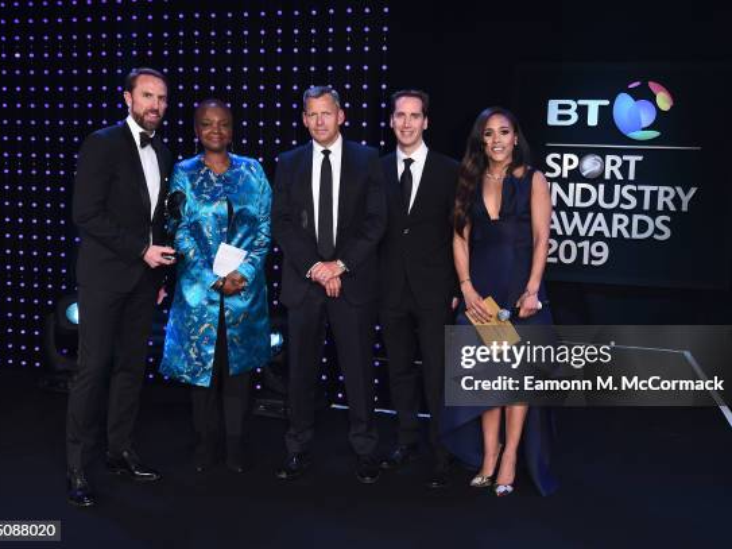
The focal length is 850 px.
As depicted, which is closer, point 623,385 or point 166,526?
point 166,526

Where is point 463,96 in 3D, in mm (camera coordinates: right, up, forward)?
(629, 1153, 5477)

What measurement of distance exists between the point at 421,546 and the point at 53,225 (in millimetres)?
3622

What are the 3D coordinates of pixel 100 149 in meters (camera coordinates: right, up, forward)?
(-1.08, 0.51, 3.44)

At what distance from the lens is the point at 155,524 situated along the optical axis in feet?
10.9

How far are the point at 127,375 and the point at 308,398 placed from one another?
80cm

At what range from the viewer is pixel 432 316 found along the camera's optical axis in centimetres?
373

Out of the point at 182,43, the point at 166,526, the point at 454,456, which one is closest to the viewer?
the point at 166,526

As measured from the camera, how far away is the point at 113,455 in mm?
3838

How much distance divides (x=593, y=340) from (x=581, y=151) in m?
1.27

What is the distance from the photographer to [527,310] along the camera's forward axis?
3541 mm

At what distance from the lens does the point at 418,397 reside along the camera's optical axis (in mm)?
3977

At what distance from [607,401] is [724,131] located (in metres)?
1.81

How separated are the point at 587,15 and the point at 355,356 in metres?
2.90

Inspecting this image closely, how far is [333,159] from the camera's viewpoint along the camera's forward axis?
3.66 m

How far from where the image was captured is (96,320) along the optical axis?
3.50 meters

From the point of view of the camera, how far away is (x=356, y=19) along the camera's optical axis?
16.2 ft

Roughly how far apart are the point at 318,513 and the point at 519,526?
0.81 meters

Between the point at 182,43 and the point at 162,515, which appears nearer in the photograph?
the point at 162,515

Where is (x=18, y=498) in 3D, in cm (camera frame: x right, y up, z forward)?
(-146, -94, 356)

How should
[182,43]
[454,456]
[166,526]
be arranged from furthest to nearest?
1. [182,43]
2. [454,456]
3. [166,526]

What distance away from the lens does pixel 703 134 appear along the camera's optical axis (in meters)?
5.24

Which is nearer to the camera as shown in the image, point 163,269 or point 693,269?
point 163,269
